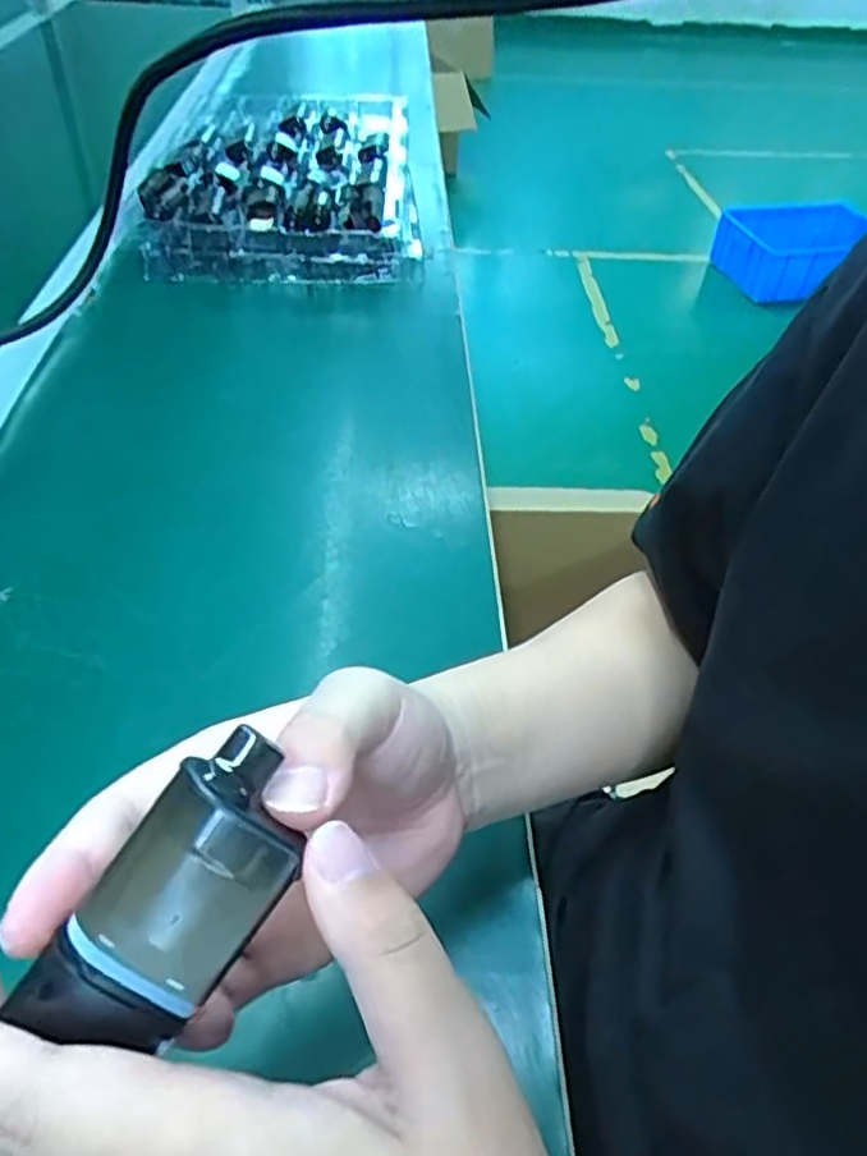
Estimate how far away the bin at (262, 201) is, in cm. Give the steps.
Endpoints: (136, 197), (412, 188)
Real size ≈ 34.3 cm
Apparent size = √((412 − 136)² + (197 − 188)²) = 276 px
Focal length ≈ 760 px
Depth = focal length × real size / apparent size = 760 × 34.3 / 276 = 94.4 cm
